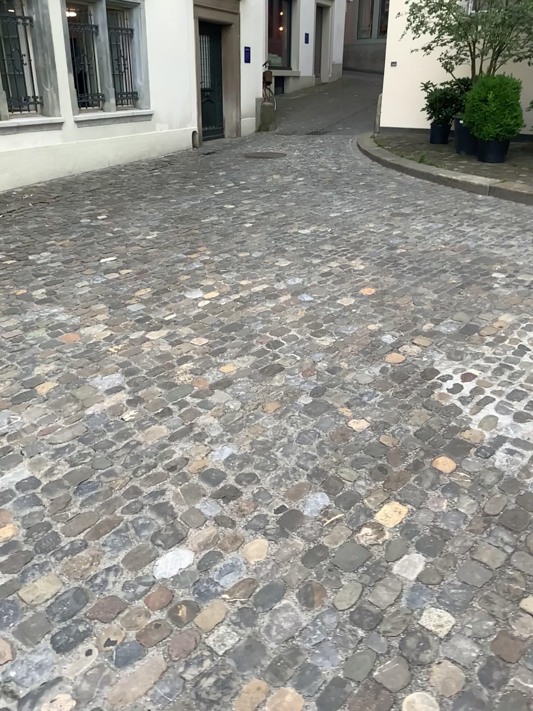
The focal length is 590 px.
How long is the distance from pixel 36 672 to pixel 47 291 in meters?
2.88

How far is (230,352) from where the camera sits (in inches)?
125

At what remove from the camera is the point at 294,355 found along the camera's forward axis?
313 cm

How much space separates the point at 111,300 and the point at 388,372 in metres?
1.89

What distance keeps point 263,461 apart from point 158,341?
1210mm

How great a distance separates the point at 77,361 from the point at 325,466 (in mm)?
1491

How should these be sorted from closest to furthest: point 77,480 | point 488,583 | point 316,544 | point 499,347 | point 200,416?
point 488,583, point 316,544, point 77,480, point 200,416, point 499,347

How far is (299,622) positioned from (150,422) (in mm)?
1180

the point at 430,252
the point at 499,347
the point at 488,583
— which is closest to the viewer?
the point at 488,583

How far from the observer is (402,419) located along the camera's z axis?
8.50 ft

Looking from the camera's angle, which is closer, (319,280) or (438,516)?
(438,516)

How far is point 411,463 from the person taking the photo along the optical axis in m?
2.32

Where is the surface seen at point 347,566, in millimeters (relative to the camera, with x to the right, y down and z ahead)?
(256, 686, 1856)

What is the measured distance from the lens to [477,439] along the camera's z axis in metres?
2.46

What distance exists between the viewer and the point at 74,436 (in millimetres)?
2490

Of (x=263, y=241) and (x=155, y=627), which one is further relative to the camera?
(x=263, y=241)

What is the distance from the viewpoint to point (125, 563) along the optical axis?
6.14 feet

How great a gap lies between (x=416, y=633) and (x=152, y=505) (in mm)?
975

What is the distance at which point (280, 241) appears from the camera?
491 cm

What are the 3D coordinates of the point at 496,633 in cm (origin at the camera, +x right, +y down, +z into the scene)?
(64, 79, 163)

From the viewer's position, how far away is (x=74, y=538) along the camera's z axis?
197 cm

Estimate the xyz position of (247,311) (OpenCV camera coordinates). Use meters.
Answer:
(-0.11, -0.23, 3.66)

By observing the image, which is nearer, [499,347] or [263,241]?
[499,347]
